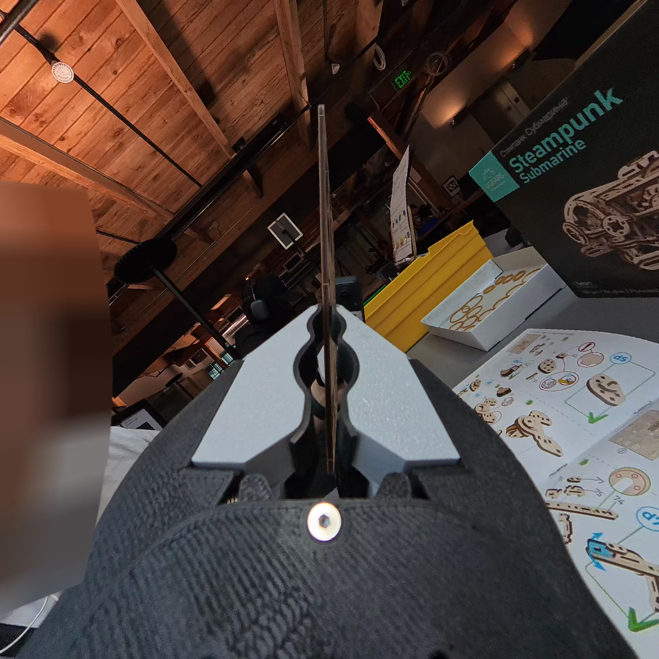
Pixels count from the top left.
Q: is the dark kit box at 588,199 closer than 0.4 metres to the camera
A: Yep
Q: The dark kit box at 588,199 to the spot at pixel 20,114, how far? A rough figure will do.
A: 3.4 metres
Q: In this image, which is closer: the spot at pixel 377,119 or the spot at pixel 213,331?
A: The spot at pixel 213,331
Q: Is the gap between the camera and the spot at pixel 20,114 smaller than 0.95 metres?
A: Nope
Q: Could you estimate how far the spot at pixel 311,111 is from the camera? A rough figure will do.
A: 4.4 metres
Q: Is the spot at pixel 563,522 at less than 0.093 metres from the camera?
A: Nope
